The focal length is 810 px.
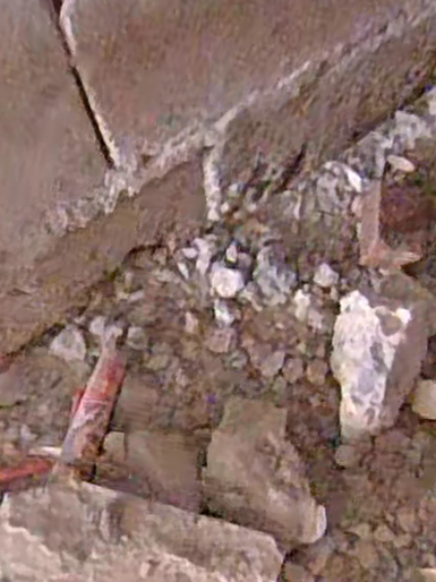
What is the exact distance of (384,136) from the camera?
72.1 cm

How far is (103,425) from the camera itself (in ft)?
2.024

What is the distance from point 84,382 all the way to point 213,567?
19.6 centimetres

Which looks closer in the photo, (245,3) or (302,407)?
(245,3)

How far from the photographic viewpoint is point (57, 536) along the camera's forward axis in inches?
21.16

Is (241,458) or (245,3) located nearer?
(245,3)

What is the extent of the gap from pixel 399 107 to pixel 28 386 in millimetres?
402

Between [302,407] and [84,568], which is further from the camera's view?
[302,407]

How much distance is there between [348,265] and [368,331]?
0.317 ft

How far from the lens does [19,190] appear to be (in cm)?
51.0

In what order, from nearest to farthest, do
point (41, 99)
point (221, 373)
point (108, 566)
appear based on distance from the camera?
point (41, 99) < point (108, 566) < point (221, 373)

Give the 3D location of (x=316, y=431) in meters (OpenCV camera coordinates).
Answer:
(0.078, 0.113, 0.631)

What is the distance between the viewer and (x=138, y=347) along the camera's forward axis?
0.663 m

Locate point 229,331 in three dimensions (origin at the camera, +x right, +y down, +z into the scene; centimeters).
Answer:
(1.0, 3.5, 67.2)

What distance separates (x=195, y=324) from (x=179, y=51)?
245mm

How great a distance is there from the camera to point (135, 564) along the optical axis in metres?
0.534

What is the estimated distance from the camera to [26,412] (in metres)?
0.643

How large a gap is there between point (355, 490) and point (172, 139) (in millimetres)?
297

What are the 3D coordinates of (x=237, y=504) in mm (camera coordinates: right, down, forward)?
(14, 151, 561)

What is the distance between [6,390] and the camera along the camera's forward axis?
65.5 centimetres

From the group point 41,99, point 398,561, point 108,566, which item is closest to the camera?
point 41,99

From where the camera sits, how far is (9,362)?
649 millimetres

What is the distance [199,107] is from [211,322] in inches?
7.70
